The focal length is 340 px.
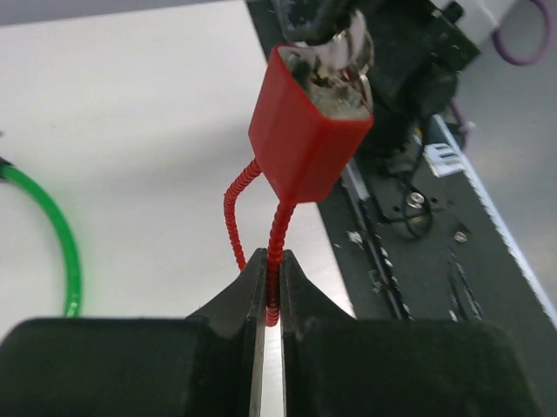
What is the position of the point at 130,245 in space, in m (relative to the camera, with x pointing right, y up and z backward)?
(-0.134, -0.029, -0.297)

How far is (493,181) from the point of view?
35.3 cm

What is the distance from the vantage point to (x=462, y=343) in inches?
1.30

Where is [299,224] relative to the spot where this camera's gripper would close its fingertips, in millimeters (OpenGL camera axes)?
(21, 8, -167)

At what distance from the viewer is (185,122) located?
359mm

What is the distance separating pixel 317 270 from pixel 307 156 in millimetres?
226

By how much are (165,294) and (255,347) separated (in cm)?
24.0

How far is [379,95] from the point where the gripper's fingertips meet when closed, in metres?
0.177

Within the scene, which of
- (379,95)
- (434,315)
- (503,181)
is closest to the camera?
(379,95)

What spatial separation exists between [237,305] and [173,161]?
28.0 cm

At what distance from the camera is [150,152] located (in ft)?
1.116

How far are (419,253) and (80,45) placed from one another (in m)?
0.446

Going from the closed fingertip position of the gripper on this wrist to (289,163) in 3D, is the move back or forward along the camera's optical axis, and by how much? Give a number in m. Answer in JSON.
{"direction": "back", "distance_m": 0.058}

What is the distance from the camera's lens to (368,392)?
0.099ft

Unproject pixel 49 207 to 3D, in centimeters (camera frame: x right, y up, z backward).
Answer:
(-20.4, 0.5, -29.3)

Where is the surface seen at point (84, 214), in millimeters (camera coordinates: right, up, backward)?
(-180, -1, -307)

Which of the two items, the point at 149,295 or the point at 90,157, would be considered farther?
the point at 90,157

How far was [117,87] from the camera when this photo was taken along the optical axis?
0.374 m

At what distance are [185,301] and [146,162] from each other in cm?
14.6

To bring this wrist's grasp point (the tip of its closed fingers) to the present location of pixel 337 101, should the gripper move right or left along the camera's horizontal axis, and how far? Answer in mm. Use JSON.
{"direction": "right", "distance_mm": 17}

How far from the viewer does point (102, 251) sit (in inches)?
11.53

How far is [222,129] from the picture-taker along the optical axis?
35.8 centimetres

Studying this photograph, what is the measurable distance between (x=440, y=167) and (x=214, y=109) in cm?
24.9

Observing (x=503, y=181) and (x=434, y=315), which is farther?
(x=503, y=181)

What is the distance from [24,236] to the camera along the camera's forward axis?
29.4 cm

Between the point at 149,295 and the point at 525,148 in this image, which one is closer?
the point at 149,295

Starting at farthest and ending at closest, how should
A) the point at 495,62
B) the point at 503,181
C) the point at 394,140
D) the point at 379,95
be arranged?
1. the point at 495,62
2. the point at 503,181
3. the point at 394,140
4. the point at 379,95
